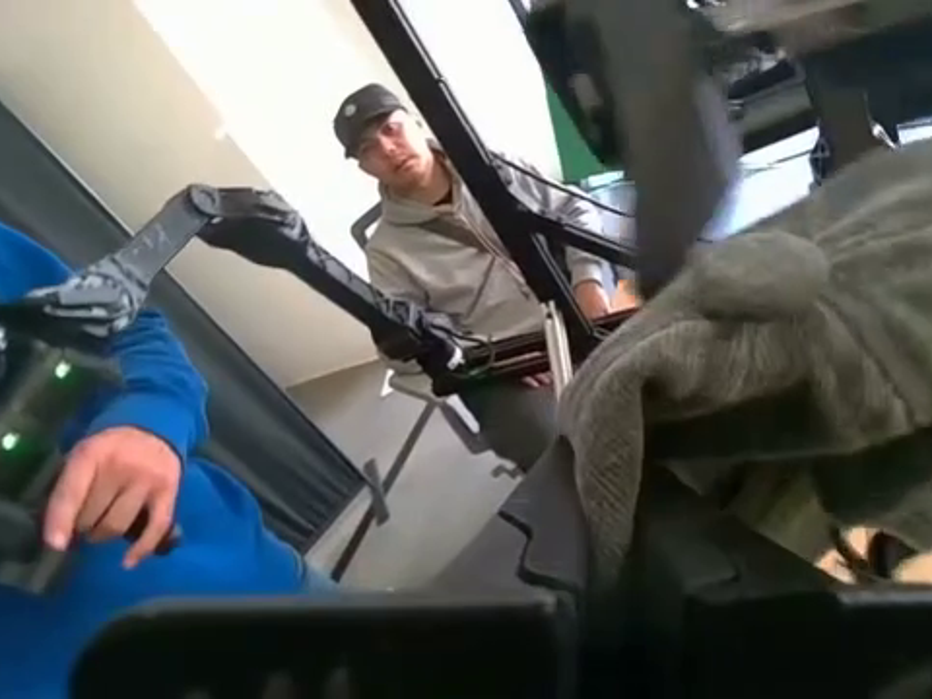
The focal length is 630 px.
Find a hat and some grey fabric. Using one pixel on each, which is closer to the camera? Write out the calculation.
Hat: at (373, 103), depth ≈ 122.3 cm
Grey fabric: at (929, 299), depth ≈ 9.2 cm
Compare the depths: 9.2 < 122.3
Answer: grey fabric
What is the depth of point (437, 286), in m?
1.492
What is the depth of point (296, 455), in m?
2.373
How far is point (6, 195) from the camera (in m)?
1.660
